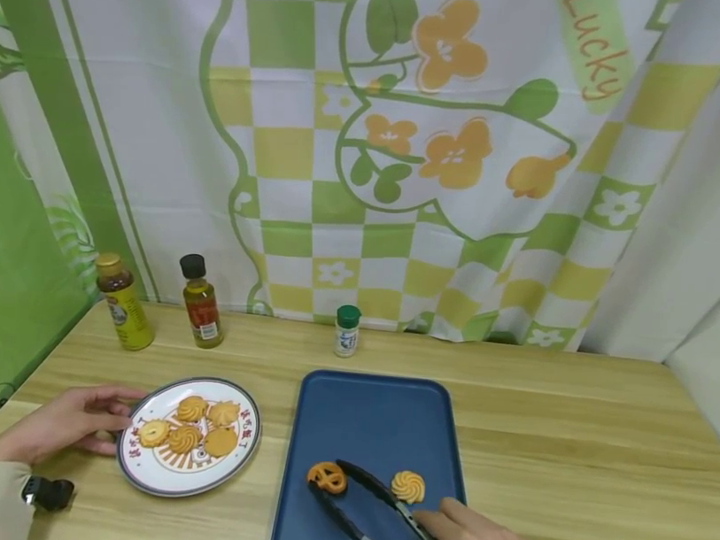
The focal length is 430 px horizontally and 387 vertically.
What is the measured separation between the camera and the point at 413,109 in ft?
1.579

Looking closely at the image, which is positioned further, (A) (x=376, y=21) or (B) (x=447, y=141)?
(B) (x=447, y=141)

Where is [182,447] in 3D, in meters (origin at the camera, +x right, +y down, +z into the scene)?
(-0.231, 0.256, 0.543)

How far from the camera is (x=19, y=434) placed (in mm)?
448

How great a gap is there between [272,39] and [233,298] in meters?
0.467

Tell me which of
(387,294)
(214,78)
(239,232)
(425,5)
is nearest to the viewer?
(425,5)

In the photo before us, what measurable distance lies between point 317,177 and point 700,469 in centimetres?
66.3

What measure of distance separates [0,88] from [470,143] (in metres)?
0.606

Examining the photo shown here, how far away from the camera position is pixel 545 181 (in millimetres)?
520

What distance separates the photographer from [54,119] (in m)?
0.537

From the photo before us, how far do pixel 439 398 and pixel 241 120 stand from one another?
0.499 m

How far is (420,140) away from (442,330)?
37.9 cm

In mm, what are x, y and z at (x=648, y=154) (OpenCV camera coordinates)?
(335, -148, 519)

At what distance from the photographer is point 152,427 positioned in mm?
560

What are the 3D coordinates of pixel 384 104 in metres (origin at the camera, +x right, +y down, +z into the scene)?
(0.027, -0.206, 0.482)

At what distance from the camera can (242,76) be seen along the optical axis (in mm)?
471

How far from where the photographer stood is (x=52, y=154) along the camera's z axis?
2.116ft

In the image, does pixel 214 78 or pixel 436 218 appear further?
pixel 436 218

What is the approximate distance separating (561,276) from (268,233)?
0.441 meters

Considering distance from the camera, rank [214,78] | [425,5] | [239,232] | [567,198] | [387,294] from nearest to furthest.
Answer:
1. [425,5]
2. [214,78]
3. [567,198]
4. [239,232]
5. [387,294]

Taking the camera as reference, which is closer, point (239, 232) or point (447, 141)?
point (447, 141)

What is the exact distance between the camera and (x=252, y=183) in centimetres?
55.7

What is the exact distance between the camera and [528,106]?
478 millimetres
